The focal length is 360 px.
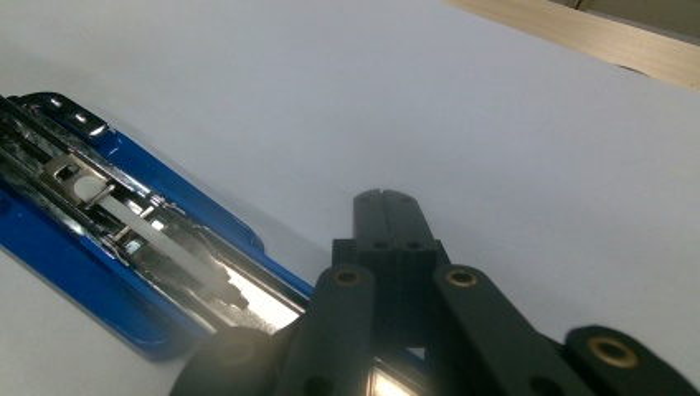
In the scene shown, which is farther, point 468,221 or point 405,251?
point 468,221

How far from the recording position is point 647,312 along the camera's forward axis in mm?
122

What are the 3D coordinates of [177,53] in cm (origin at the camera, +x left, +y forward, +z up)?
(9.8, 20.2, 8.2)

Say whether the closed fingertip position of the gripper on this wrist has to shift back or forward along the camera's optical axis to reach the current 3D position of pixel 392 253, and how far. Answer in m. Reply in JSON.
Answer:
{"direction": "back", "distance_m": 0.034}

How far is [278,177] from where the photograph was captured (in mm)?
152

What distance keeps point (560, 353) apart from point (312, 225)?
0.097m

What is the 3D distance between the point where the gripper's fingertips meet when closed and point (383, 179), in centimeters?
4.3

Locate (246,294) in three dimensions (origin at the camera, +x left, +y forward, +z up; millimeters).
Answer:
(22, 76, -21)

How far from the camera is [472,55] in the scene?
0.207m

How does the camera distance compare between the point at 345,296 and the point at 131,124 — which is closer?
the point at 345,296

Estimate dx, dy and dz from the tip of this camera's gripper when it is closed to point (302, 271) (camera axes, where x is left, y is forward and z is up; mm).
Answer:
(25, 15, -20)

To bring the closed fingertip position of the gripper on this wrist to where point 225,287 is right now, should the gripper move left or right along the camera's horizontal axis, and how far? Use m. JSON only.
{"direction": "left", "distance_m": 0.035}

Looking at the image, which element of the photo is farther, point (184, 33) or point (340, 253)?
point (184, 33)

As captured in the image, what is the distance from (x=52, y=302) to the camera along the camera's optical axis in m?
0.118

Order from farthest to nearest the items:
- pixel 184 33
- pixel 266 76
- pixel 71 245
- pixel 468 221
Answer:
pixel 184 33, pixel 266 76, pixel 468 221, pixel 71 245

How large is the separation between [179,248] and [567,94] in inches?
7.80

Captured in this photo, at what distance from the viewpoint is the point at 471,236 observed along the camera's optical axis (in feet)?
0.451

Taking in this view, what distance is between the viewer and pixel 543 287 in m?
0.126

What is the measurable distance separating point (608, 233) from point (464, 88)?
9.7 cm

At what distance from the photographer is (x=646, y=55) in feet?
0.812

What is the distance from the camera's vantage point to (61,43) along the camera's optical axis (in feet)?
0.673

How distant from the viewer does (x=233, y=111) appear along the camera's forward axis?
175 millimetres

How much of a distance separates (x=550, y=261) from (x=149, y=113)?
18.8 centimetres

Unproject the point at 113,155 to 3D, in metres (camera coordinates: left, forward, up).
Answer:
(0.097, 0.147, 0.017)

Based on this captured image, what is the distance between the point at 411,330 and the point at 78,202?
101 mm

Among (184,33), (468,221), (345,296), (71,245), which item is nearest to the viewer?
(345,296)

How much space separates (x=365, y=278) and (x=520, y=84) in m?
0.170
